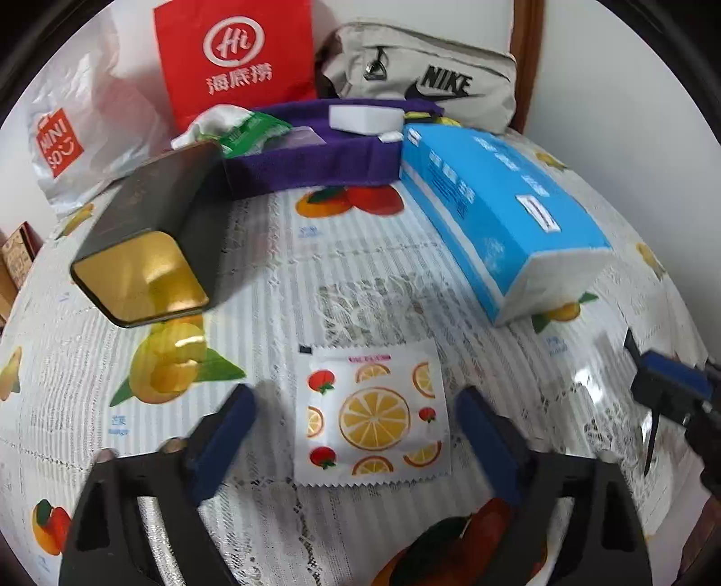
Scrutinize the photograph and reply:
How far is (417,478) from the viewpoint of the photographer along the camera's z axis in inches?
3.77

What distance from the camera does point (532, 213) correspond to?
4.26 inches

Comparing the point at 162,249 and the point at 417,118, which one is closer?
the point at 162,249

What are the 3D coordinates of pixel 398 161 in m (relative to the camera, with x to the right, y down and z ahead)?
(0.035, -0.128, 0.207)

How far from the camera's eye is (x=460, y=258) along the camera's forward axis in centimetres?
16.0

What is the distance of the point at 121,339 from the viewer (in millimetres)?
129

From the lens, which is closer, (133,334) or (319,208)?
(133,334)

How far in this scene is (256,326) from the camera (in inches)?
5.44

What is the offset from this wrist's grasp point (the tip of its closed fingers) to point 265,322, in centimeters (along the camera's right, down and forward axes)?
(-4.7, -3.0, 0.9)

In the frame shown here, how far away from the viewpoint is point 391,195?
0.21m

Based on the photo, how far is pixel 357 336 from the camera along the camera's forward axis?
135 mm

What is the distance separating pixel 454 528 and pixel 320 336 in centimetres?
10.9

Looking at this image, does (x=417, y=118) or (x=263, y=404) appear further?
(x=417, y=118)

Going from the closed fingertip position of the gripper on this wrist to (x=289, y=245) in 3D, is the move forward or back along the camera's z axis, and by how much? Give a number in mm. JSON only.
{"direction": "forward", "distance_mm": 43}

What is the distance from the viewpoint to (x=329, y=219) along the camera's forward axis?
191mm

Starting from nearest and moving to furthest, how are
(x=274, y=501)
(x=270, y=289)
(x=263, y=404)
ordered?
(x=274, y=501) < (x=263, y=404) < (x=270, y=289)

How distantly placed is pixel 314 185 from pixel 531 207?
0.555 feet

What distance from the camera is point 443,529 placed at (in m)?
0.08

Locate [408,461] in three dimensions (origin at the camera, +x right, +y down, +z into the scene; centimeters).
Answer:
(2.1, 6.0, 10.0)

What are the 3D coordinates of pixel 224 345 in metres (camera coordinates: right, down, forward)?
(-0.068, 0.017, 0.131)

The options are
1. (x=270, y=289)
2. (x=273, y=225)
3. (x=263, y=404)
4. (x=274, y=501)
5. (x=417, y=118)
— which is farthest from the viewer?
(x=417, y=118)

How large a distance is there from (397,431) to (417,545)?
5.2 cm

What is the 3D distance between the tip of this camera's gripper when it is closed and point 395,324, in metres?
0.04

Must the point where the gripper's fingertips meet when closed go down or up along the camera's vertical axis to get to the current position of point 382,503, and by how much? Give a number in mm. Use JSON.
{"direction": "down", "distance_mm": 40}

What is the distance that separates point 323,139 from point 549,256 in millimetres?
267

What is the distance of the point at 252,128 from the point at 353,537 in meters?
0.34

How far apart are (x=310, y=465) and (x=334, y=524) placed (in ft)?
0.09
